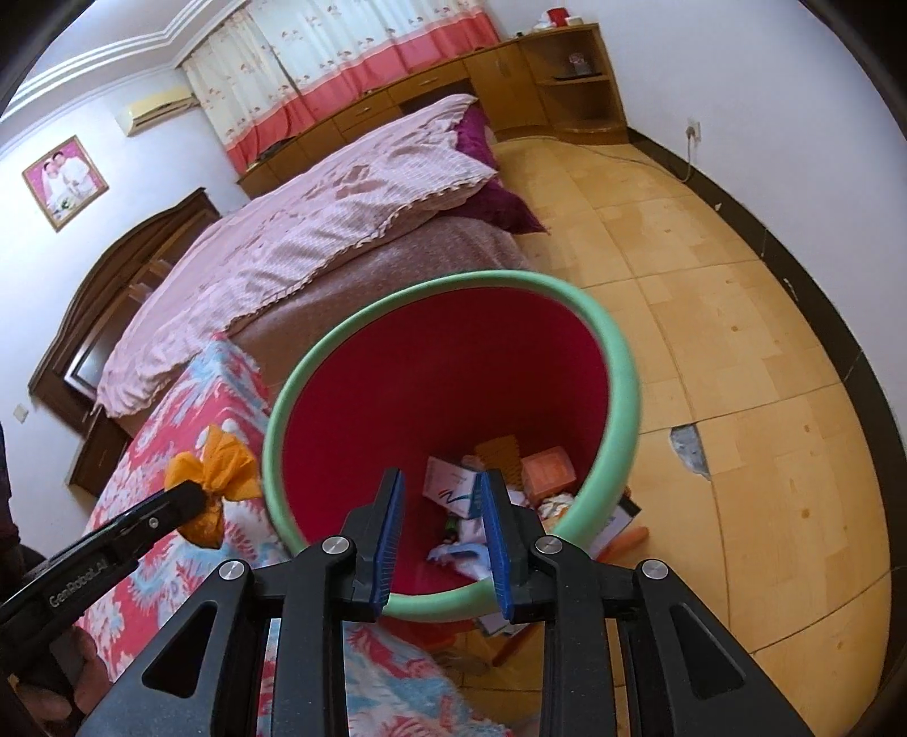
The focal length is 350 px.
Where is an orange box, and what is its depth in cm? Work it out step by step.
Location: (549, 471)
Endpoints: (523, 485), (570, 461)
Apparent size = sqrt((570 - 523)**2 + (485 - 461)**2) = 53 px
Actual size ~ 5.6 cm
Depth = focal length * actual size / apparent size = 350 * 5.6 / 53 = 37.0 cm
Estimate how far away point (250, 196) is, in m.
2.616
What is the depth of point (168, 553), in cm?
19.5
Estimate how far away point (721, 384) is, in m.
0.611
